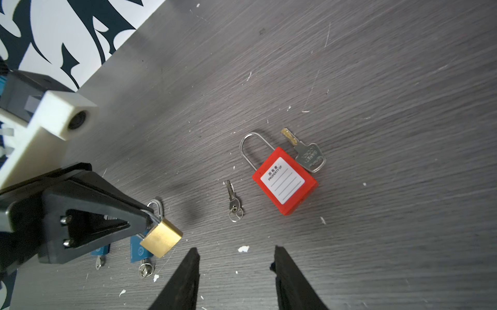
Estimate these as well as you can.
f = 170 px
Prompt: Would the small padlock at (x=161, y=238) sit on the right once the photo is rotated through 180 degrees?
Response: yes

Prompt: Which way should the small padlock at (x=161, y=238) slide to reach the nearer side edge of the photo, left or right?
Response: left

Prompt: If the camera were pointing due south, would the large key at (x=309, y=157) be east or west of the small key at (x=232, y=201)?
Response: west

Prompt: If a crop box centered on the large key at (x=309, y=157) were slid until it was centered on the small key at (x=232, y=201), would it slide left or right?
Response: left

